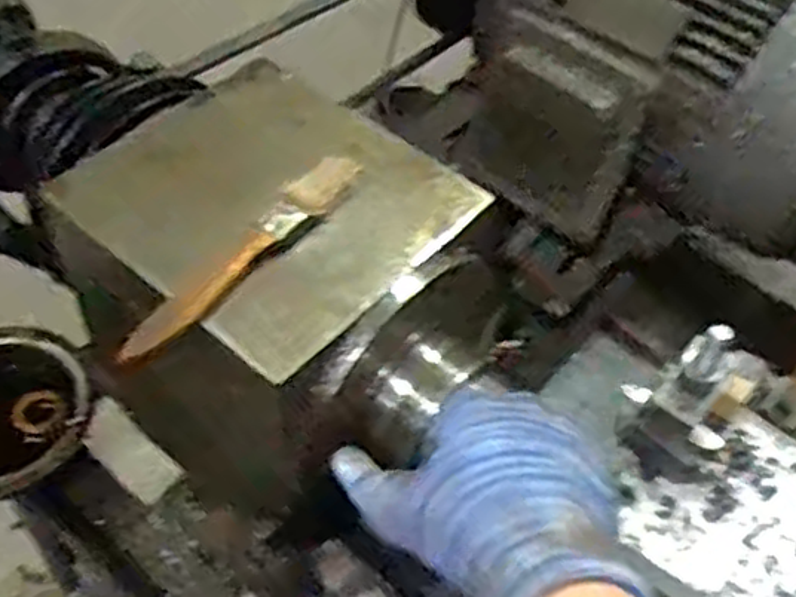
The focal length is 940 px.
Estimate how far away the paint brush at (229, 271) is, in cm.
44.2
